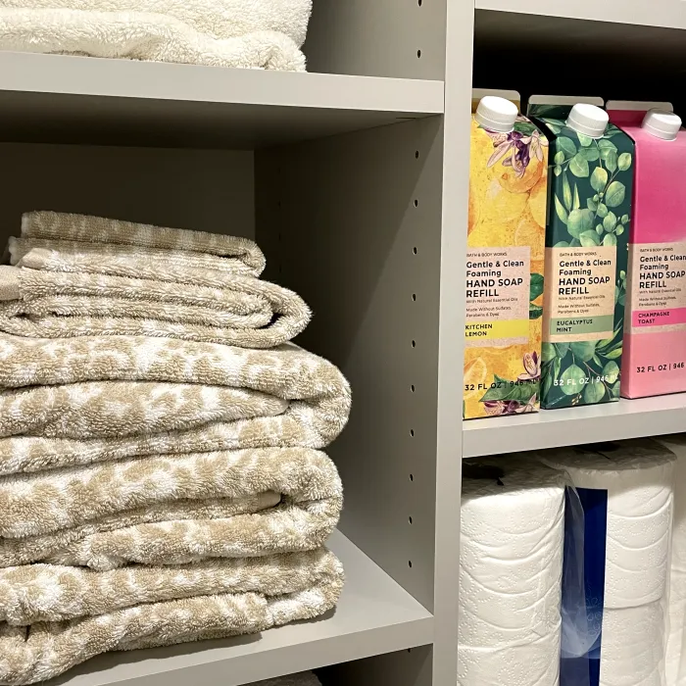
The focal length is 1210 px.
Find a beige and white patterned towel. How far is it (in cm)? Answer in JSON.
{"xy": [143, 237], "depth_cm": 89.4}
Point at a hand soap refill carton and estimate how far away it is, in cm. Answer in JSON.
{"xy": [504, 263], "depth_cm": 91.4}
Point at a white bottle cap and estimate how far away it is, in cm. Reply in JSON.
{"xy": [497, 114], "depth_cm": 89.2}
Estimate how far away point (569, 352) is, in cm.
95.6
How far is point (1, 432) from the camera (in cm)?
81.8
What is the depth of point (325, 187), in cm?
105.0
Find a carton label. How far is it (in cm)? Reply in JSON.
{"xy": [497, 296], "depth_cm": 91.5}
